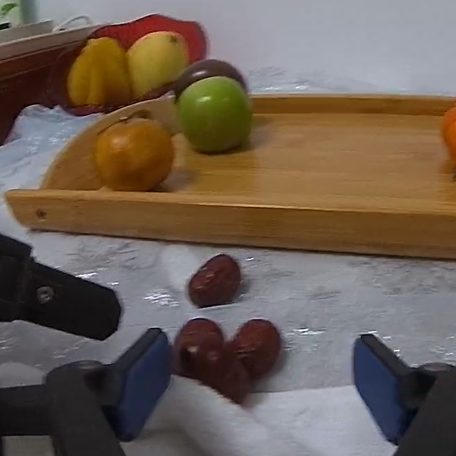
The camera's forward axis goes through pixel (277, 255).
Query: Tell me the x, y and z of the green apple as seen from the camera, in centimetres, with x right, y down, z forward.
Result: (-3.5, -8.1, 37.7)
